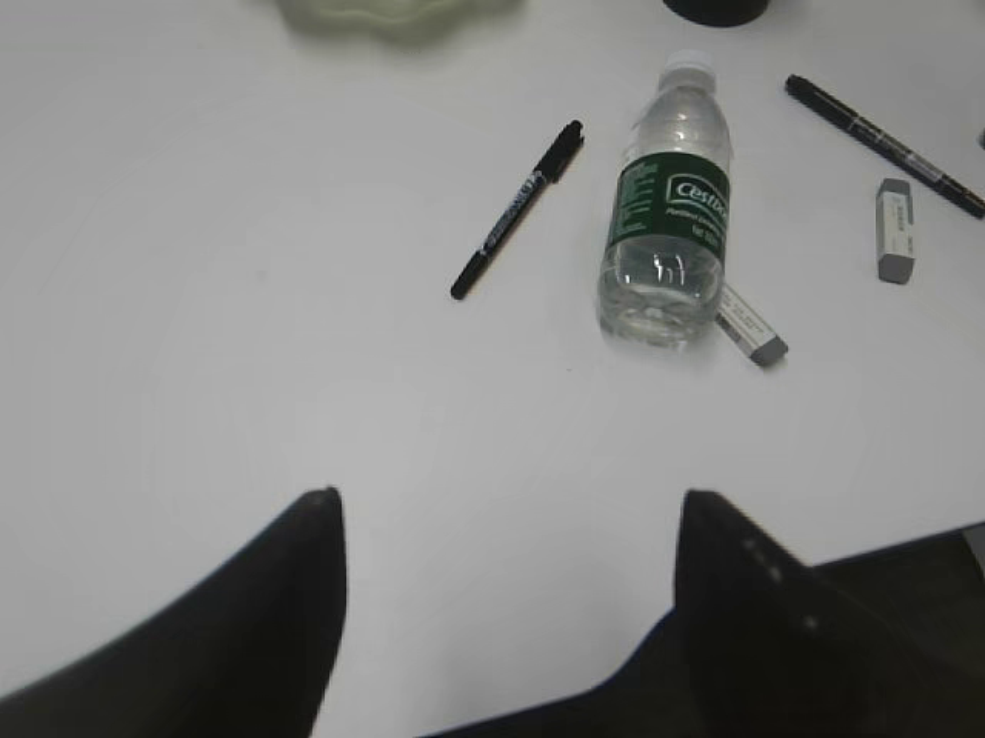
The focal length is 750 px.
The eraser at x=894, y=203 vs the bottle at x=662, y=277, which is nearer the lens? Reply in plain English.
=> Looking at the eraser at x=894, y=203 and the bottle at x=662, y=277, the camera sits closer to the bottle.
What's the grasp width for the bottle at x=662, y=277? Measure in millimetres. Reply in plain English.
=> A gripper closing on the bottle at x=662, y=277 needs an opening of about 55 millimetres.
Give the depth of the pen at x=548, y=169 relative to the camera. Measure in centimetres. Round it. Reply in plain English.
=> From where the picture was taken, the pen at x=548, y=169 is about 44 centimetres away.
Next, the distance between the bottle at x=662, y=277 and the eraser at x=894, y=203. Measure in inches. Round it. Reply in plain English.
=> The direct distance between the bottle at x=662, y=277 and the eraser at x=894, y=203 works out to 7 inches.
